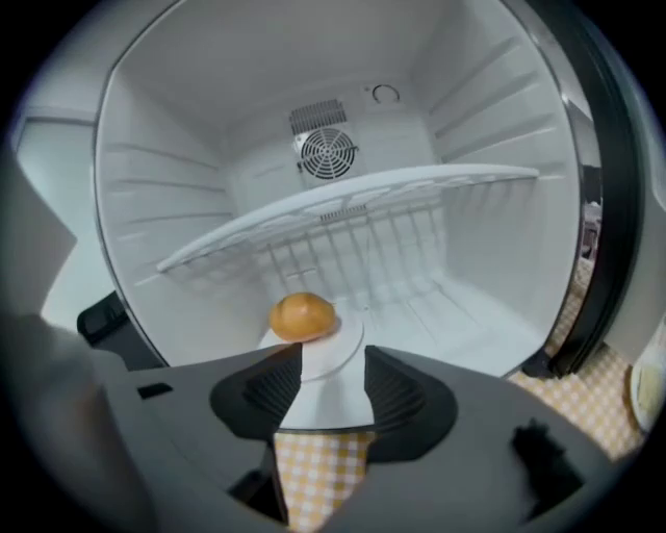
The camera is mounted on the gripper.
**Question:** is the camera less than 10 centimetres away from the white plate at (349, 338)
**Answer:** no

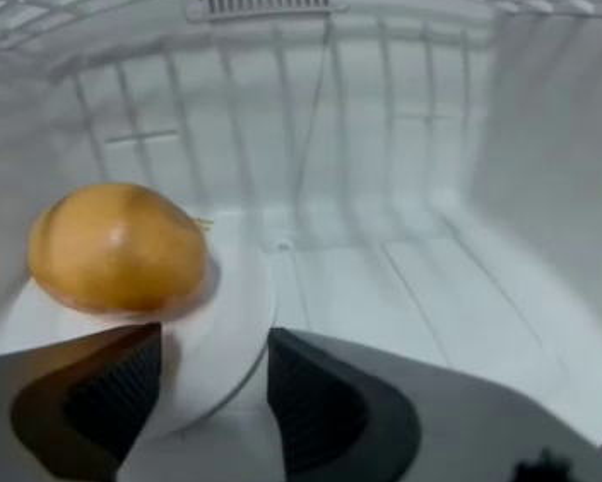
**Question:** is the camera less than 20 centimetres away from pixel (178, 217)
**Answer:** yes

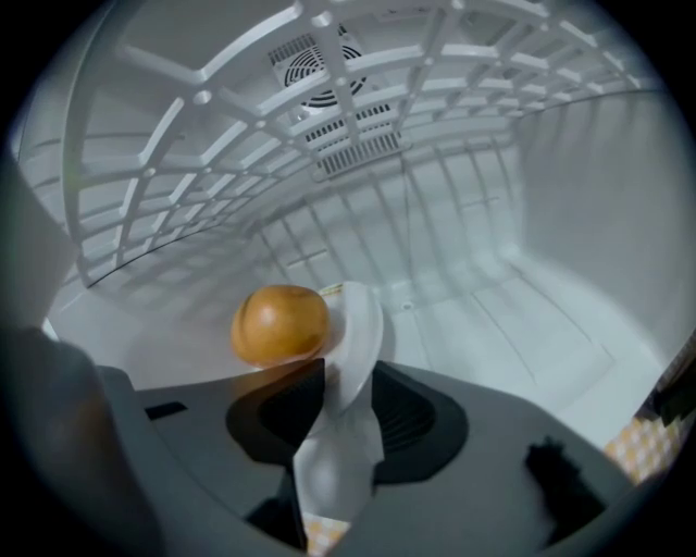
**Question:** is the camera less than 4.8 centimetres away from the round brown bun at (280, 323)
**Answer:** no

